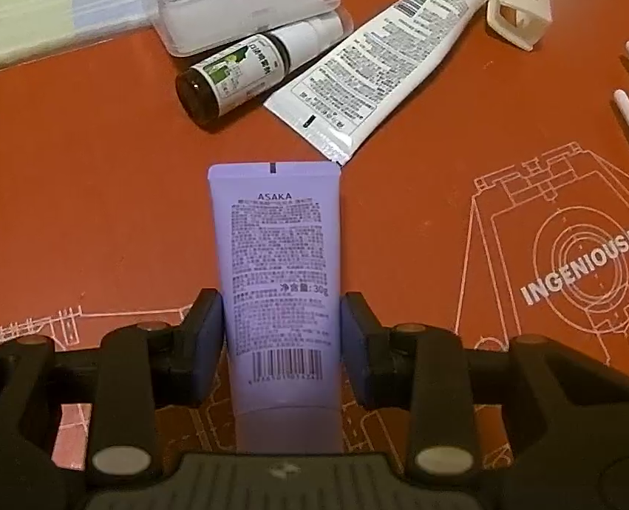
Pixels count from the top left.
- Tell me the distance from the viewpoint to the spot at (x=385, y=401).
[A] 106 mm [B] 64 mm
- [A]
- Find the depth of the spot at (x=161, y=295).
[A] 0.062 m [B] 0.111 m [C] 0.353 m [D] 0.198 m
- [D]
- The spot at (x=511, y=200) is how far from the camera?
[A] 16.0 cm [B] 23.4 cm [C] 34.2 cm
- [B]
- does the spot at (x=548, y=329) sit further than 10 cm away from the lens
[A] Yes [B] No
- [A]
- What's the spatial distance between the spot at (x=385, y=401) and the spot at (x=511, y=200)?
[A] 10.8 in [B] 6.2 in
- [B]
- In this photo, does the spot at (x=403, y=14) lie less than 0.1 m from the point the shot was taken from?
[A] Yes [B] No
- [B]
